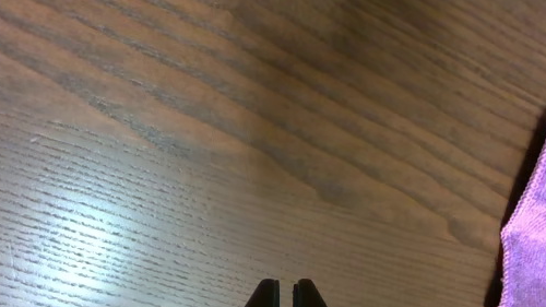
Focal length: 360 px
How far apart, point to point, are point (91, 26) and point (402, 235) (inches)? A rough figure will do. Approximately 7 inches.
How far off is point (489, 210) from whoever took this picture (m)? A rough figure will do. Approximately 0.20 metres.
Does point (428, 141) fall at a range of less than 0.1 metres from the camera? Nope.
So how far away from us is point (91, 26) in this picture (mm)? Approximately 157 millimetres.
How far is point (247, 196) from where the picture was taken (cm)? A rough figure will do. Approximately 18 centimetres.
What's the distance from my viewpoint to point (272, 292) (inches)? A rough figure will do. Approximately 3 inches.
